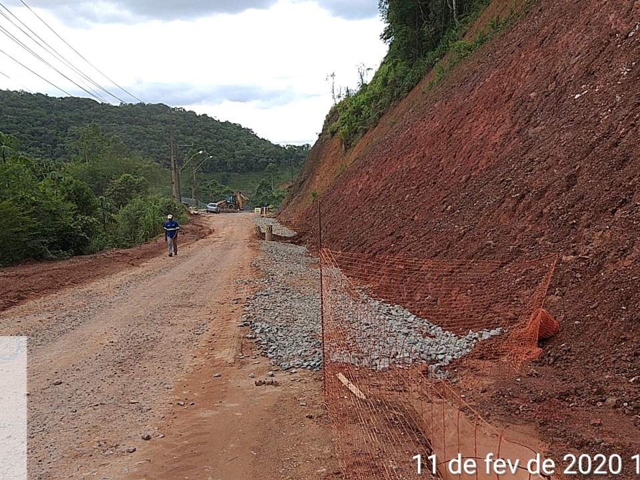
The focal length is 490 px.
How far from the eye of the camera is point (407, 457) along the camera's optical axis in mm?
3708

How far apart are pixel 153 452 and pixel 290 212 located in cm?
3021

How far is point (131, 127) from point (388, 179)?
59.6 meters

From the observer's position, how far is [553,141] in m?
8.95

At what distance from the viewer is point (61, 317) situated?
7.51 m

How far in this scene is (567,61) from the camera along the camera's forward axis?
34.4ft

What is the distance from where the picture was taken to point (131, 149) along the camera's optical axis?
193ft

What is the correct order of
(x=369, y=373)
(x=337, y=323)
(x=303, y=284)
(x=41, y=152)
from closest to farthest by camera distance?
1. (x=369, y=373)
2. (x=337, y=323)
3. (x=303, y=284)
4. (x=41, y=152)

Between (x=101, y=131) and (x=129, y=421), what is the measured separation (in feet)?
159

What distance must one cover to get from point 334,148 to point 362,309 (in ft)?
83.6

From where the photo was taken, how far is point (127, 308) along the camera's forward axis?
824cm

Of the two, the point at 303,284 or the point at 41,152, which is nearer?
the point at 303,284

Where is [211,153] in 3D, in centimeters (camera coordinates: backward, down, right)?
(-7951, -1408, -1755)

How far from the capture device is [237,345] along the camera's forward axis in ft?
21.0

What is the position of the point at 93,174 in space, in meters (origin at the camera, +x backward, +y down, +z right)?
(-34.88, -4.68, -16.16)

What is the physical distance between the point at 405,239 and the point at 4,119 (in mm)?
40139

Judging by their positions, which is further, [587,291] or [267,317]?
[267,317]

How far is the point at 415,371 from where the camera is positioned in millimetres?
5379

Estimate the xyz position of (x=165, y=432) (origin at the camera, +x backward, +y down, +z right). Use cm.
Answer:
(-408, 160, -129)

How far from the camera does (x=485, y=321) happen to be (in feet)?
21.0

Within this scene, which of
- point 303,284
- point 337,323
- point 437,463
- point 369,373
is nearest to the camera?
point 437,463

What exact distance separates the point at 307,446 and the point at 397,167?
11.8m

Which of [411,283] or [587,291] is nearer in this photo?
[587,291]
